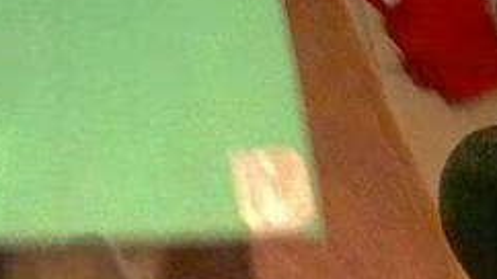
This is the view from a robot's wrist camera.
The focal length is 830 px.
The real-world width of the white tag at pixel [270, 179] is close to 2.5 centimeters.
